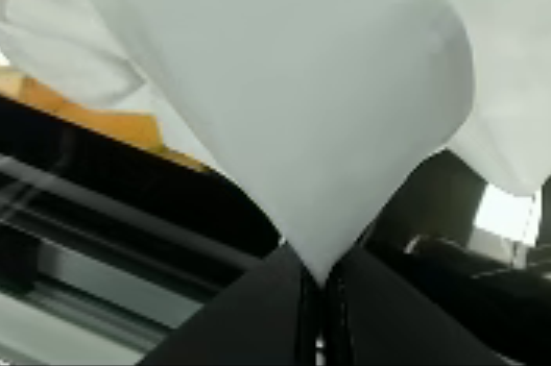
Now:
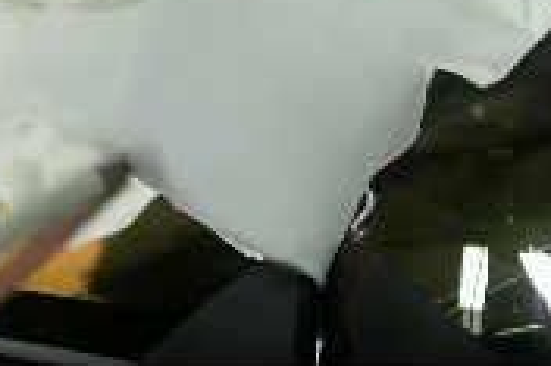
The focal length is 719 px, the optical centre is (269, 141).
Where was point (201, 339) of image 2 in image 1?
on the gripper
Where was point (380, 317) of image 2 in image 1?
on the gripper
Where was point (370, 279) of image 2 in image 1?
on the gripper
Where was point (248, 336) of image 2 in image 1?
on the gripper
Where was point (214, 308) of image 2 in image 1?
on the gripper
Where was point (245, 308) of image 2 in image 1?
on the gripper
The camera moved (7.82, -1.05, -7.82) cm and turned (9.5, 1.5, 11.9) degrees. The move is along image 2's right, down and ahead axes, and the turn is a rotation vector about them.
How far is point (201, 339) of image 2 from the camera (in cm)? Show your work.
Match in image 1: it moves with the camera, so can't triangulate
Depth ≈ 11.3 cm
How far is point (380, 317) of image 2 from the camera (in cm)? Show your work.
Match in image 1: it moves with the camera, so can't triangulate
Depth ≈ 12.5 cm
